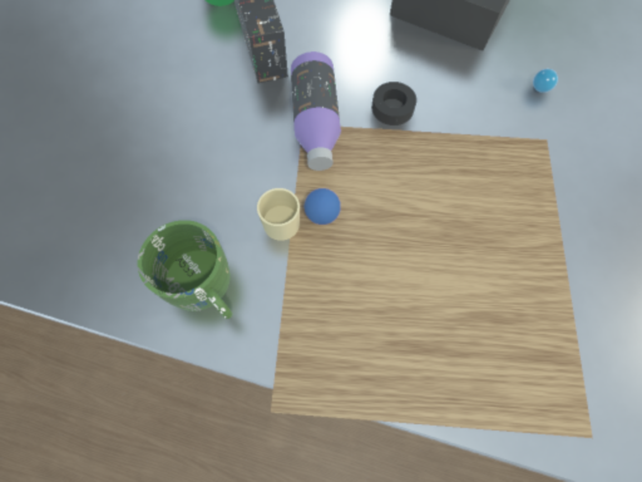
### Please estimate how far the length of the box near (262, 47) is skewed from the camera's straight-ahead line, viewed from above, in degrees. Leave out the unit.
16

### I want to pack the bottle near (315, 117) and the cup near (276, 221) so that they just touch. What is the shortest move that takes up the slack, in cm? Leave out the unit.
4.9

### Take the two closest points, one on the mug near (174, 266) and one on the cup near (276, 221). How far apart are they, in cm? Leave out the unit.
5.2

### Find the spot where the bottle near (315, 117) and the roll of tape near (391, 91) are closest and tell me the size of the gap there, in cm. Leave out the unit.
4.9

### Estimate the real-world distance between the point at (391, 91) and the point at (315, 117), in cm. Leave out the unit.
13.6

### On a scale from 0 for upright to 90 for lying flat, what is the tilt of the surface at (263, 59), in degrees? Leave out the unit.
0

